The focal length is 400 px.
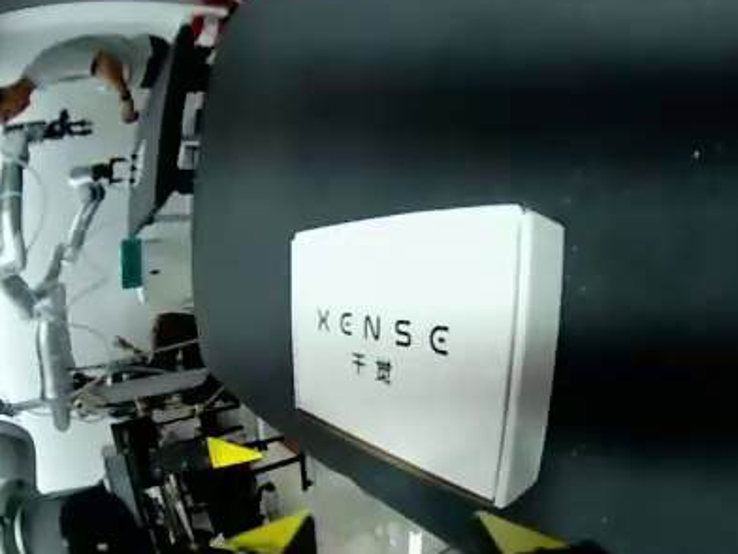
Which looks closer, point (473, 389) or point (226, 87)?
point (473, 389)

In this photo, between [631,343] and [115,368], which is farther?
[115,368]

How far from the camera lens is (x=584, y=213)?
17.6 cm

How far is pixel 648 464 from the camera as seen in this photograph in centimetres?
14.0

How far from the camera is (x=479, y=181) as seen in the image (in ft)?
0.741

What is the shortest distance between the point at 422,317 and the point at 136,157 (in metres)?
1.948

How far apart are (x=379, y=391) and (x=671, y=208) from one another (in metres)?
0.196

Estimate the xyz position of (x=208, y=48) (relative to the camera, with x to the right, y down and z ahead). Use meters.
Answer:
(-0.607, -0.916, 1.247)

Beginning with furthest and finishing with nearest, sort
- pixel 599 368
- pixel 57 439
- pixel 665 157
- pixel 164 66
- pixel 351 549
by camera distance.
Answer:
1. pixel 57 439
2. pixel 351 549
3. pixel 164 66
4. pixel 599 368
5. pixel 665 157

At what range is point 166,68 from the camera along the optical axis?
1183mm

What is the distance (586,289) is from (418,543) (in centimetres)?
150.5

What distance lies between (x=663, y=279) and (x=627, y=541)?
0.450 feet

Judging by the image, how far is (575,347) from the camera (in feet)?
0.586

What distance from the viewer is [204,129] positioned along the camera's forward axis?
0.682 meters

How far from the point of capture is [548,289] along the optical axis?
0.176m

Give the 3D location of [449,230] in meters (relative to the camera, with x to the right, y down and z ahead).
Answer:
(0.040, -0.024, 0.198)

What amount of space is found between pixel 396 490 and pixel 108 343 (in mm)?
2926

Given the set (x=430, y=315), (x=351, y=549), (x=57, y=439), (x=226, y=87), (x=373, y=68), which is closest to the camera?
(x=430, y=315)

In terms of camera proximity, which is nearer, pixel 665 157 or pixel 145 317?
pixel 665 157

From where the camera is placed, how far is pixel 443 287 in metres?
0.200

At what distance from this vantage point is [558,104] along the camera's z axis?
0.183 metres

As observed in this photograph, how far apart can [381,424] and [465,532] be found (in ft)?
0.334

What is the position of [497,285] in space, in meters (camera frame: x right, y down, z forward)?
(0.058, 0.002, 0.173)
